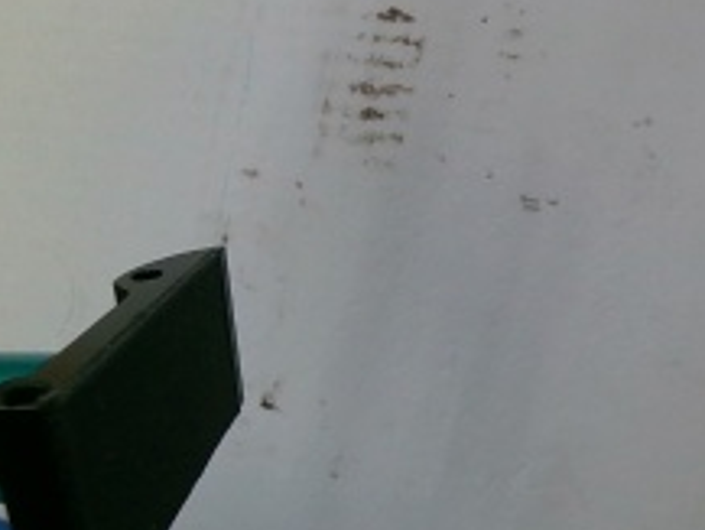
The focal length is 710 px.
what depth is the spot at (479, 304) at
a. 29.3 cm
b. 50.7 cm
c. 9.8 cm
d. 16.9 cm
a. 29.3 cm
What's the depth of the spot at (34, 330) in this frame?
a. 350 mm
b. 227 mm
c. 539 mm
a. 350 mm
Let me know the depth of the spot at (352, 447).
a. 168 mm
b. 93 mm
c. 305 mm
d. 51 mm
c. 305 mm
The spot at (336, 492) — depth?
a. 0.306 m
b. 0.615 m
a. 0.306 m
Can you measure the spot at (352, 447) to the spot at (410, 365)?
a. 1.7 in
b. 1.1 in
a. 1.7 in
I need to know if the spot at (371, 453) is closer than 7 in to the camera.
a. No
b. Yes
a. No
